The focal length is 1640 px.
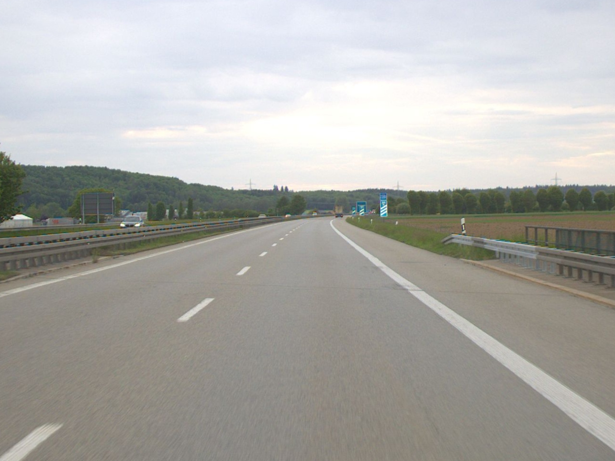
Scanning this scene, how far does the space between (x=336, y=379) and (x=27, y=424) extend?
13.4ft

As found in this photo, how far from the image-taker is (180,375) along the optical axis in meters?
15.7

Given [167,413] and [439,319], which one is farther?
[439,319]

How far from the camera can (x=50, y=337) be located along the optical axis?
20.0 m

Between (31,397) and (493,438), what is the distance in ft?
14.0

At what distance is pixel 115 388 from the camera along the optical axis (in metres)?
14.4

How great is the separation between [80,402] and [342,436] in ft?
9.17

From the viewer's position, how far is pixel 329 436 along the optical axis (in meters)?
11.4

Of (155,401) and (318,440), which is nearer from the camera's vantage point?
(318,440)

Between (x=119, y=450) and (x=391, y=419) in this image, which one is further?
(x=391, y=419)

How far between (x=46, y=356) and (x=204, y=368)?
2066 mm

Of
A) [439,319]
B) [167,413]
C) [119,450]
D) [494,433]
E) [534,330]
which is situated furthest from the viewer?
[439,319]

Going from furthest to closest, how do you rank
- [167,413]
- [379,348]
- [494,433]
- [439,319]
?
[439,319]
[379,348]
[167,413]
[494,433]

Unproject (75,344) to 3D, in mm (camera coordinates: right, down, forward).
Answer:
(-2705, 1325, 19211)

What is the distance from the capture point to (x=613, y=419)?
12388 millimetres

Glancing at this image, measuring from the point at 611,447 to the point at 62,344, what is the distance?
9535mm

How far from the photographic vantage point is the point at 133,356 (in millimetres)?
17634

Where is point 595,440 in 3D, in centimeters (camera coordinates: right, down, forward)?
(197, 143, 1121)

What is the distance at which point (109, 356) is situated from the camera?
1758 centimetres

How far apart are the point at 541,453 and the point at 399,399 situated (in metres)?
3.12

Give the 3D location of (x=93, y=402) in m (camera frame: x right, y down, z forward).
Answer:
(-1.73, 1.39, 13.31)

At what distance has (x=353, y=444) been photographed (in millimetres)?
10893

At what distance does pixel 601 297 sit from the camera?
29611mm
